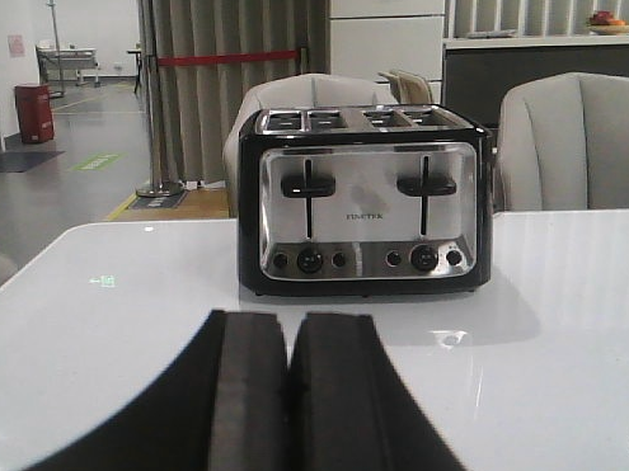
Q: What's the distance to the spot at pixel (x=497, y=348) from the camera position?
A: It's 560 mm away.
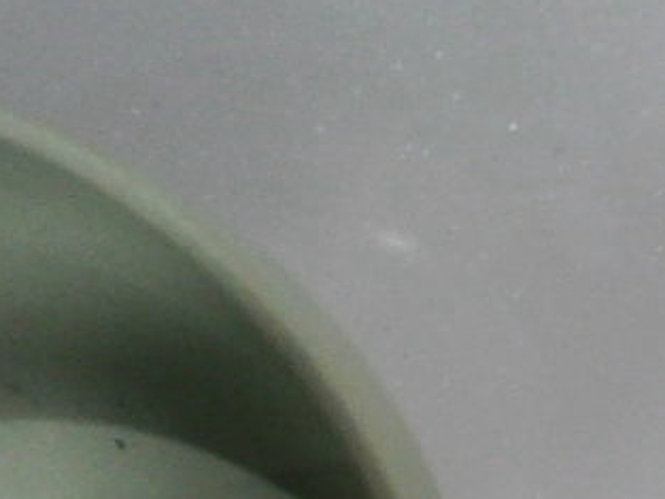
Q: What's the distance to the spot at pixel (x=381, y=224) from the camera position?
A: It's 194 mm away.
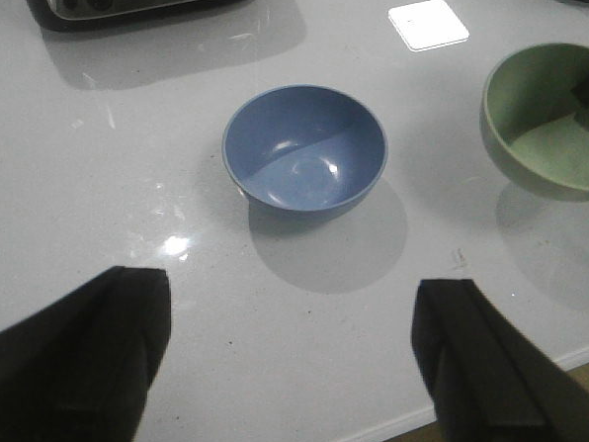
Q: What's the distance to the spot at pixel (x=525, y=71) from the camera position?
A: It's 399 mm away.
